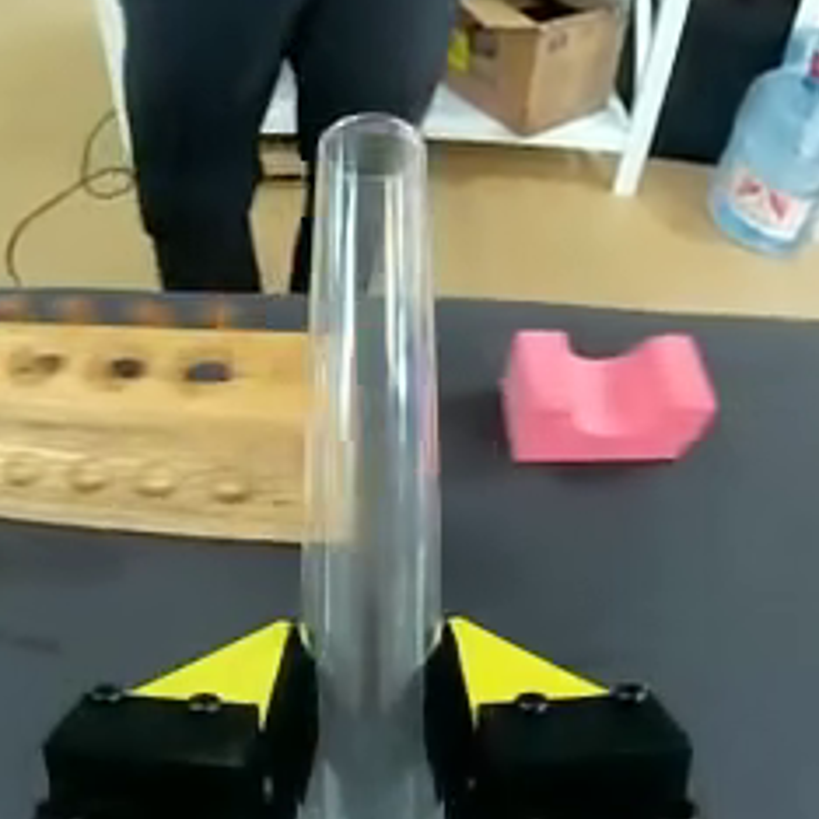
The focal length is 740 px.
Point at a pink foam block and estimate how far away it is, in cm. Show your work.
Pixel: (638, 404)
Edges: (610, 358), (610, 460)
Apparent size = 460 - 358 = 102 px
Physical size: about 4.5 cm
Distance from the camera = focal length * physical size / apparent size = 740 * 4.5 / 102 = 32.6 cm
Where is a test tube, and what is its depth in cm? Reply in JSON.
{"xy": [376, 456], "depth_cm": 10.6}
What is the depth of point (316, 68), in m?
0.76
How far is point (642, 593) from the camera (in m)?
0.27
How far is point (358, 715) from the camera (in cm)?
10.0
